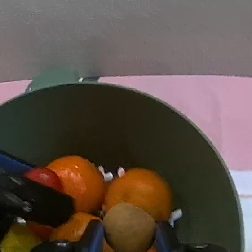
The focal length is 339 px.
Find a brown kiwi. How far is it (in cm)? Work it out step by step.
Pixel: (129, 228)
Endpoints: (112, 206), (146, 251)
Size in the image = √((146 − 112)² + (251 − 206)²) = 56 px
Actual size ≈ 2.4 cm
Distance from the camera = focal length × actual size / size in the image = 339 × 2.4 / 56 = 14.5 cm
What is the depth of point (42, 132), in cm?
23.3
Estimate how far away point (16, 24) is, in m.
0.346
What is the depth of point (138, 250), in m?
0.141
